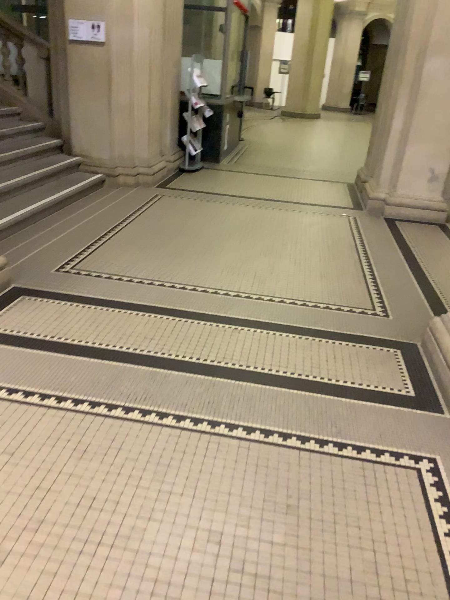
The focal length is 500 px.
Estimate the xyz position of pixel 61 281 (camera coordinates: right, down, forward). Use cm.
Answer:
(-115, -9, 351)

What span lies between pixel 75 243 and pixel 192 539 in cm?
305

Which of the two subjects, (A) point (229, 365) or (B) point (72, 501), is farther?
(A) point (229, 365)

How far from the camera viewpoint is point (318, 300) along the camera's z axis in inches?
141

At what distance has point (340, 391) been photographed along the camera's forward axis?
2.55m

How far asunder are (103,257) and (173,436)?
2183 mm

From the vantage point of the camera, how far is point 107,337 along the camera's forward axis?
285 cm

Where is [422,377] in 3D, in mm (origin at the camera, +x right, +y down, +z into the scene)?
(1092, 463, 2740)

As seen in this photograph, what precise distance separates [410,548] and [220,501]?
68 centimetres

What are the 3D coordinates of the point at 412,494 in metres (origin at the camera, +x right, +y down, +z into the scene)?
(0.74, 0.79, 1.94)

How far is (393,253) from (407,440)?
280 centimetres

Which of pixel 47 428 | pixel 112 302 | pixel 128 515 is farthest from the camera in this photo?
pixel 112 302

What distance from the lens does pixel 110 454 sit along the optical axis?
6.60 feet

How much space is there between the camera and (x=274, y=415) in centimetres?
234

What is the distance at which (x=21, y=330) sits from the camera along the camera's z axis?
113 inches

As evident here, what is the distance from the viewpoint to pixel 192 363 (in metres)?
2.68

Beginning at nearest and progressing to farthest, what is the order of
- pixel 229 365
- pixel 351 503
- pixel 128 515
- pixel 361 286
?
pixel 128 515 < pixel 351 503 < pixel 229 365 < pixel 361 286

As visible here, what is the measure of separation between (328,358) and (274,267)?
1.40 metres

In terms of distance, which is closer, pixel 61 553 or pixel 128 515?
pixel 61 553

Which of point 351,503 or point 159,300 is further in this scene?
point 159,300

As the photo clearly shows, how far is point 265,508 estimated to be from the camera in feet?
6.01

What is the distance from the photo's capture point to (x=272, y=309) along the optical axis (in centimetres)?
337

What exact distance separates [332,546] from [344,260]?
3033 millimetres
